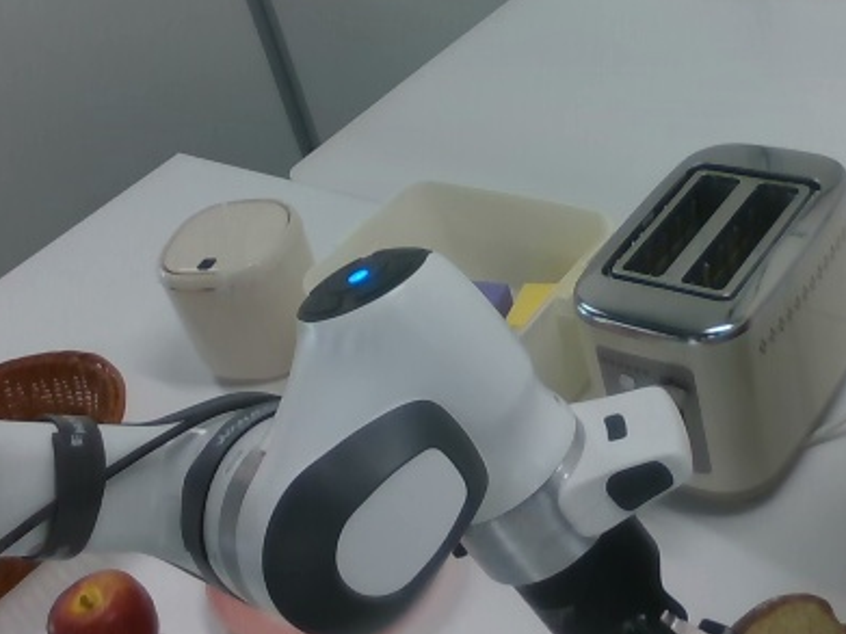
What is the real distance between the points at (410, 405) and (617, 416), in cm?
13.2
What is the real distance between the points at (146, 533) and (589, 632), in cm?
23.2
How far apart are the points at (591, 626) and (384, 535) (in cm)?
16.2
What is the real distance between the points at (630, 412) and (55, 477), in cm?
28.4
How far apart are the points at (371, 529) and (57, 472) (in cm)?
15.5
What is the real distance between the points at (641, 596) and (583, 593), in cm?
3.4
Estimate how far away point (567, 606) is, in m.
0.676
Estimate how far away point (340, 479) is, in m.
0.572
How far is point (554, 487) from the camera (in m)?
0.643
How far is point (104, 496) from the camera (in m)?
0.627
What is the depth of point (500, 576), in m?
0.669
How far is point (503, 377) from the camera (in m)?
0.625
